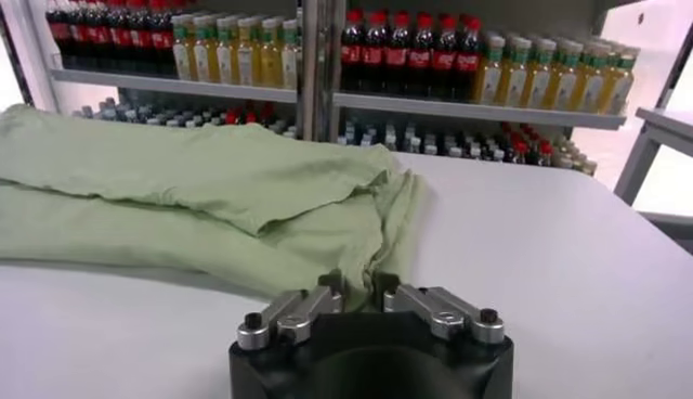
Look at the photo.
Q: what depth is the spot at (x=222, y=222) at
No need to be exact.
A: 30 centimetres
Q: From where this photo was taken, how far away is the spot at (x=496, y=197)? No need to be exact.
A: 37 centimetres
Q: checking depth order, the spot at (x=540, y=359) or the spot at (x=566, y=59) nearer the camera?
A: The spot at (x=540, y=359)
Q: How much more depth does the spot at (x=665, y=261) have than the spot at (x=64, y=257)? No need to be exact.
A: 4 centimetres
Q: camera to the spot at (x=105, y=112) distance pls
No need to be exact.
A: 127 centimetres
